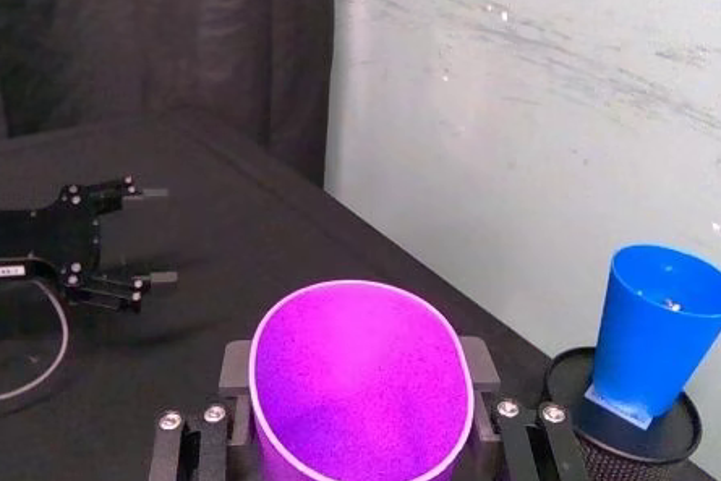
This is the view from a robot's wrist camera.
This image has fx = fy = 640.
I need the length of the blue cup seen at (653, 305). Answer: 9.9 centimeters
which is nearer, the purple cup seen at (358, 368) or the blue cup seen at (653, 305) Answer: The purple cup
